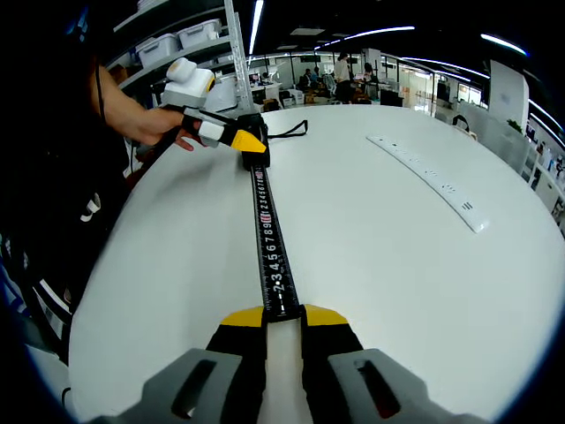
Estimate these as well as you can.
How far back from the lens is the spot at pixel <238, 79>?
Answer:
87.7 cm
What's the camera's distance to the spot at pixel <443, 249>?
Answer:
13.7 cm
How much distance separates the camera from the spot at pixel <232, 272>?
Answer:
15.8 cm
Along the viewing direction, how far away is the spot at pixel <316, 266>?
Answer:
15.3 cm
What distance separates the spot at pixel <382, 112> from the camera?
Answer:
56.4 cm
Quick one: the spot at pixel <203, 336> nearer the lens than the spot at pixel <132, 240>? Reply YES or NO.
Answer:
YES
Tell me the distance between the spot at pixel <232, 272> and the spot at pixel <132, 240>.
Answer:
18.3 cm
